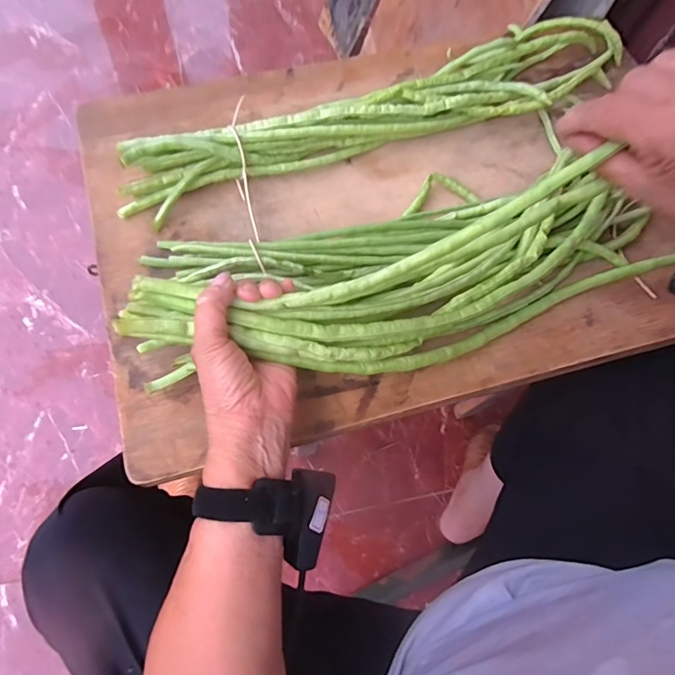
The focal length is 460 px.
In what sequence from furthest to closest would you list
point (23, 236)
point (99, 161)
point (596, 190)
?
point (23, 236), point (99, 161), point (596, 190)

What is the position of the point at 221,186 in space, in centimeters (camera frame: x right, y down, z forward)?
(-12.3, -15.7, 47.5)

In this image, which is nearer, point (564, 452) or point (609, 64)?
point (564, 452)

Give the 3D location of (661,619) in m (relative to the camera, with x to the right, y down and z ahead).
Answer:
(0.171, 0.150, 0.254)

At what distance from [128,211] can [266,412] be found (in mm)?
272

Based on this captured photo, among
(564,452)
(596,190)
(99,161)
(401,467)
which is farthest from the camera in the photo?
(401,467)

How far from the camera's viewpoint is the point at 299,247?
0.416m

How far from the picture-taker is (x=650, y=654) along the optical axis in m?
0.236

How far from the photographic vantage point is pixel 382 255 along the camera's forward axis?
42.6cm

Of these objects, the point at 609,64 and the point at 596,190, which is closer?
the point at 596,190

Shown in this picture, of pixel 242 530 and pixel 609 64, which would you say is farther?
pixel 609 64

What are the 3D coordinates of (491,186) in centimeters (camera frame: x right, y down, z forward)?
(16.4, -16.3, 50.9)

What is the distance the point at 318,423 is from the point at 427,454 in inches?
20.93

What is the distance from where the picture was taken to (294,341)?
0.336 m

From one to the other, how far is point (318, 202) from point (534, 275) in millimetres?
222

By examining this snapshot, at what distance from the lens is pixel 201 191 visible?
1.539 ft

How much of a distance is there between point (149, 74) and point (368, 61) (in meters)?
0.825

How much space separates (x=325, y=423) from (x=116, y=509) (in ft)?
0.625

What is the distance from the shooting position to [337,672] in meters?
0.397

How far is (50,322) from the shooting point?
0.869 meters

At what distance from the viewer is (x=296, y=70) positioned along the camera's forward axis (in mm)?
545

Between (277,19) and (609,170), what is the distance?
4.118ft

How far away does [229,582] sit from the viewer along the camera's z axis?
0.278 m
